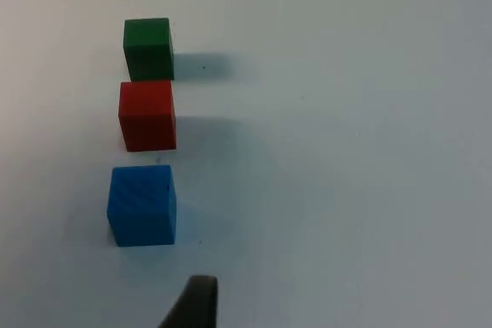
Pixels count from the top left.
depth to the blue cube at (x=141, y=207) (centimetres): 41.6
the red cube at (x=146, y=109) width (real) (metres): 0.051
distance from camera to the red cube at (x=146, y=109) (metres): 0.496
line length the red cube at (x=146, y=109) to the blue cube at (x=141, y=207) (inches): 4.7
